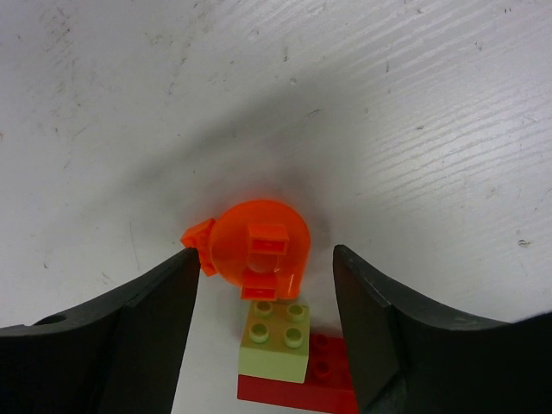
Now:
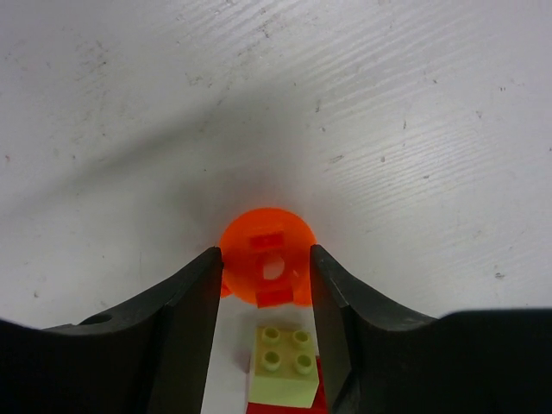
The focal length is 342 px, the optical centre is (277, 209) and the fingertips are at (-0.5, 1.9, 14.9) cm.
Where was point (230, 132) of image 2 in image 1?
[198, 92]
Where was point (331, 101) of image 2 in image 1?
[300, 47]
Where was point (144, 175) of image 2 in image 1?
[122, 145]
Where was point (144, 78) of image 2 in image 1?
[107, 43]
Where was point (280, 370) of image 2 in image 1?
[267, 342]
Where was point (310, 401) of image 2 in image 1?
[301, 376]
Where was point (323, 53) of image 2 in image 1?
out of view
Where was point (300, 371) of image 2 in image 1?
[288, 344]
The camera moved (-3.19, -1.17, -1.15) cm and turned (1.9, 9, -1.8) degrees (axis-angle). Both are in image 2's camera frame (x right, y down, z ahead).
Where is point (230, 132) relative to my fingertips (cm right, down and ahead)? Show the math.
Match in image 1: (198, 92)
Lens distortion: small
Corrected for the turn = (198, 92) rotated by (-1.9, -9, 1.8) degrees = (144, 96)
Disparity in x = 144 - 230 = -86 px
Pixels from centre = 144 - 277 = -133 px
Depth = (focal length · move right - pixels from centre · move ahead) / disparity = (342 · (-3.19) - (-133) · (-1.15)) / (-86) = (-1090.98 - 152.95) / (-86) = -1243.93 / (-86) = 14.5 cm
Right of the camera = (x - centre x) · depth / focal length = (230 - 277) · 14.5 / 342 = -2.0 cm
Down from the camera = (y - centre y) · depth / focal length = (132 - 209) · 14.5 / 342 = -3.3 cm
Offset = (right, down, depth) - fingertips = (-2.0, -3.3, 14.5) - (-0.5, 1.9, 14.9) = (-1.5, -5.2, -0.4) cm
Between the fingers? no
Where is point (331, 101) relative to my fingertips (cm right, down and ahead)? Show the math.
Match in image 1: (300, 47)
Lens distortion: small
Corrected for the turn = (300, 47) rotated by (-1.9, -9, 1.8) degrees = (251, 61)
Disparity in x = 251 - 331 = -80 px
Pixels from centre = 251 - 277 = -26 px
Depth = (focal length · move right - pixels from centre · move ahead) / disparity = (342 · (-3.19) - (-26) · (-1.15)) / (-80) = (-1090.98 - 29.9) / (-80) = -1120.88 / (-80) = 14.0 cm
Right of the camera = (x - centre x) · depth / focal length = (331 - 277) · 14.0 / 342 = 2.2 cm
Down from the camera = (y - centre y) · depth / focal length = (101 - 209) · 14.0 / 342 = -4.4 cm
Offset = (right, down, depth) - fingertips = (2.2, -4.4, 14.0) - (-0.5, 1.9, 14.9) = (2.7, -6.3, -0.9) cm
Between the fingers? no
